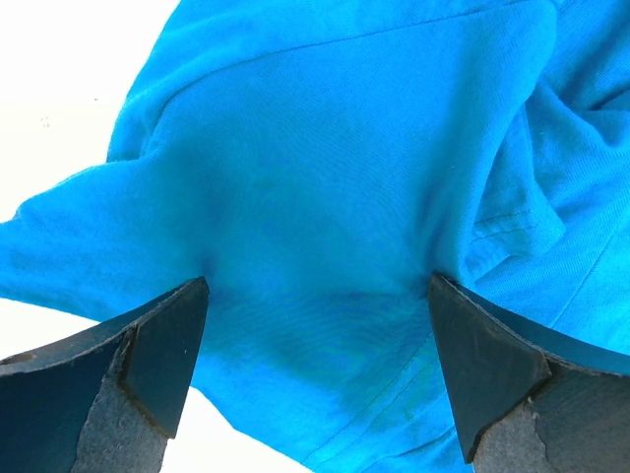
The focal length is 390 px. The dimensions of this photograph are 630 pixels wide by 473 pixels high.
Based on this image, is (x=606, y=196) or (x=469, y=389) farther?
(x=606, y=196)

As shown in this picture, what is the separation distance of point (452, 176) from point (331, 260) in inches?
2.12

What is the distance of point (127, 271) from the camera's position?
0.147 metres

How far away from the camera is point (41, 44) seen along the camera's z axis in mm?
149

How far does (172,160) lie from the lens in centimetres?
13.1

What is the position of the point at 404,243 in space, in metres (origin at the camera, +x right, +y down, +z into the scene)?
(0.032, 0.002, 0.147)

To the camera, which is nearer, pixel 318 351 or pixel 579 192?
pixel 579 192

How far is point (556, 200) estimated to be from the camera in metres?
0.138

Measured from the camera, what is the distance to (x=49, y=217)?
13.4 centimetres

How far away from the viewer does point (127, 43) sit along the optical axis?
14.3 cm

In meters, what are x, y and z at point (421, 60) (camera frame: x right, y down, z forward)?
(0.032, -0.056, 0.122)

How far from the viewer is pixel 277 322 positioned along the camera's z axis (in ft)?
0.527

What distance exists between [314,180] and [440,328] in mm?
68

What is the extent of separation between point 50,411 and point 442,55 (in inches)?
5.28

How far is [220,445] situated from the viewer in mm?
214

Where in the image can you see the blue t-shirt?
(325,168)

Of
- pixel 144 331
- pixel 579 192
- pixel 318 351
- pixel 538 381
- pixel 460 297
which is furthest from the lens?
pixel 318 351

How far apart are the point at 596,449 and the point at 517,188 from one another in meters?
0.091
